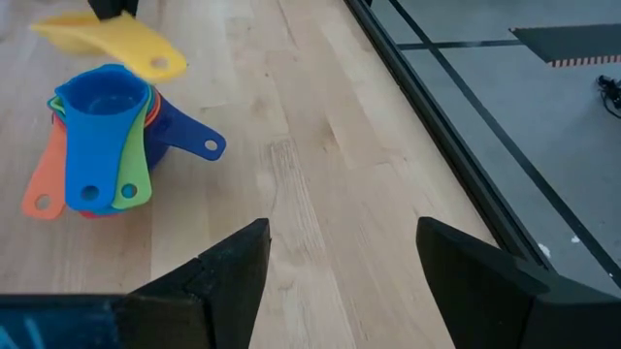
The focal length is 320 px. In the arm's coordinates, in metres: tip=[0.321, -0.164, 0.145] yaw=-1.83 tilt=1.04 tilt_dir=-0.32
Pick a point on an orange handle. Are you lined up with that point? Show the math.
Orange handle: pixel (44, 197)
Spot straight below the gripper: (305, 333)
Error right in the picture ~ -0.191 m
Error up in the picture ~ 0.072 m
Picture right, in the arm's axes = (cos(yaw), sin(yaw)) = (cos(-1.83), sin(-1.83)) = (-0.256, -0.967)
Picture up, in the arm's axes = (-sin(yaw), cos(yaw)) = (0.967, -0.256)
Move = error right * picture right + error up * picture up = -0.191 * (-0.256, -0.967) + 0.072 * (0.967, -0.256) = (0.119, 0.166) m
Target = tip + move = (0.321, -0.164) + (0.119, 0.166) = (0.440, 0.002) m
Distance to move = sqrt(0.119**2 + 0.166**2) = 0.204 m
Lined up (within 0.02 m)? 0.204 >= 0.02, so no
